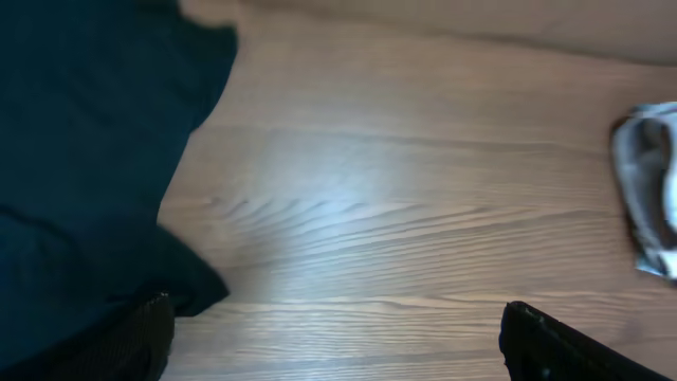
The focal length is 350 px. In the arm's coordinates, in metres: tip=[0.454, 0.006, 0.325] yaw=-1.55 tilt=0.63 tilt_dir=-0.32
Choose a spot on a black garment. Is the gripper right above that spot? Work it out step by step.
Black garment: pixel (85, 159)
Spot straight below the gripper: (272, 253)
Offset right in the picture ≈ -0.200 m
Offset up in the picture ≈ 0.098 m
Picture right, in the arm's axes = (cos(yaw), sin(yaw)) = (cos(-1.55), sin(-1.55)) = (0.021, -1.000)
Picture up, in the arm's axes = (-sin(yaw), cos(yaw)) = (1.000, 0.021)
Move = offset right × picture right + offset up × picture up = -0.200 × (0.021, -1.000) + 0.098 × (1.000, 0.021) = (0.094, 0.202) m
Goal = tip + move = (0.454, 0.006) + (0.094, 0.202) = (0.548, 0.208) m
Distance to move = √(0.094² + 0.202²) = 0.223 m
Lined up (within 0.02 m)? 0.223 ≥ 0.02, so no
